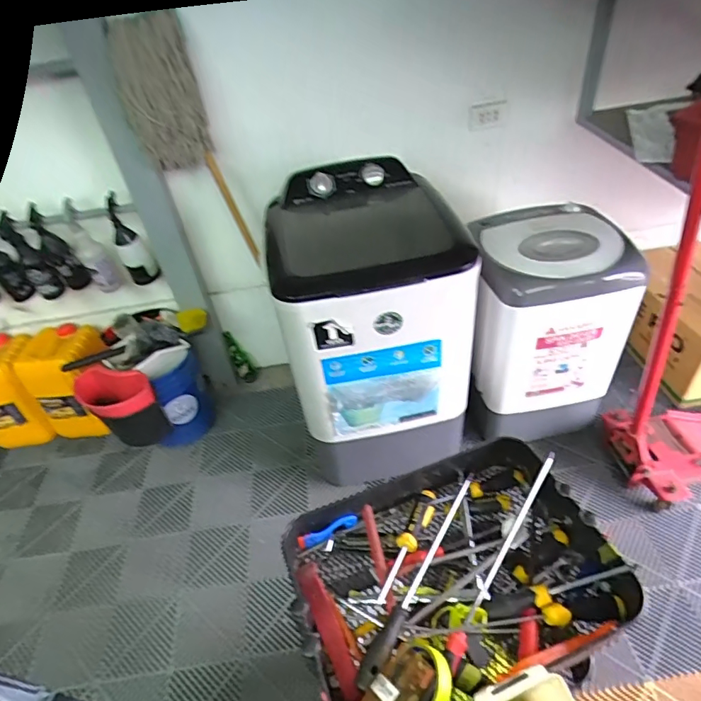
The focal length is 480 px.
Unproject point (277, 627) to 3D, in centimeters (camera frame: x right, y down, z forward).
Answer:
(-20.2, 76.3, 132.1)

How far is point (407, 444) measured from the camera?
1.664 metres

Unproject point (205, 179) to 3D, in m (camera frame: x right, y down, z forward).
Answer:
(-0.436, -0.515, 1.440)

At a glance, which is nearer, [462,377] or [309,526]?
[309,526]

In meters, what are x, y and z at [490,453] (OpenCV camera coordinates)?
(0.235, 0.173, 0.805)

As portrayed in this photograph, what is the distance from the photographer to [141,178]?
1416mm

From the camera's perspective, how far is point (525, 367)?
140.3cm

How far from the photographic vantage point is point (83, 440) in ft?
6.085

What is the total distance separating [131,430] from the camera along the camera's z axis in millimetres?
1624

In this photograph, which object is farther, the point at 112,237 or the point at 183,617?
the point at 112,237

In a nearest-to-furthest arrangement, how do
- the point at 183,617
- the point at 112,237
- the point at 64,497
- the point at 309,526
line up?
the point at 309,526 → the point at 183,617 → the point at 112,237 → the point at 64,497

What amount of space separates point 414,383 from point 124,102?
3.451 feet

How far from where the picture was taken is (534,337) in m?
1.312

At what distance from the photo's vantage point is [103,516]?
5.331 feet

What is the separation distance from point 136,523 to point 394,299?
1177 mm

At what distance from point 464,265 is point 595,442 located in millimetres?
935

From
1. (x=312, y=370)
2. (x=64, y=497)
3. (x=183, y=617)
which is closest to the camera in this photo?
(x=312, y=370)

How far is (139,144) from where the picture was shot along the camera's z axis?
4.368 ft

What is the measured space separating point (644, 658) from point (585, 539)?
764 millimetres

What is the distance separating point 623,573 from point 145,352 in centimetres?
151.6

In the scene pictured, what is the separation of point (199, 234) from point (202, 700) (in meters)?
1.362

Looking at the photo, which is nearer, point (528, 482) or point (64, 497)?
point (528, 482)

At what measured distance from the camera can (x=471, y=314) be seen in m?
1.180
